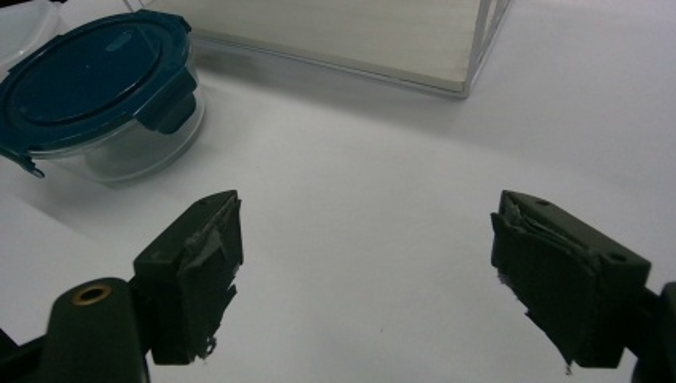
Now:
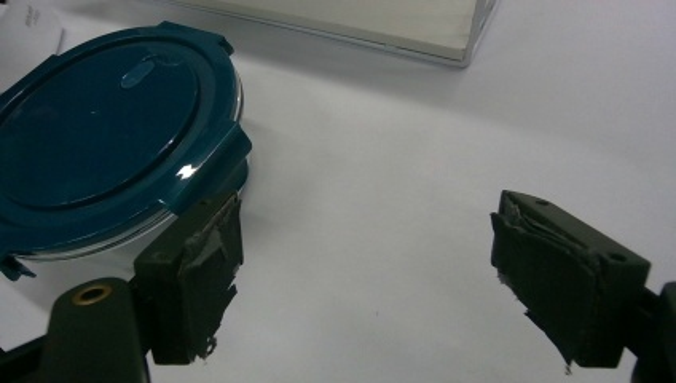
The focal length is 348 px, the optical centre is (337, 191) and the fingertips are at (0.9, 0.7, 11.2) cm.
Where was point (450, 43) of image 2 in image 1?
[450, 76]
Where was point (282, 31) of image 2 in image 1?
[293, 63]
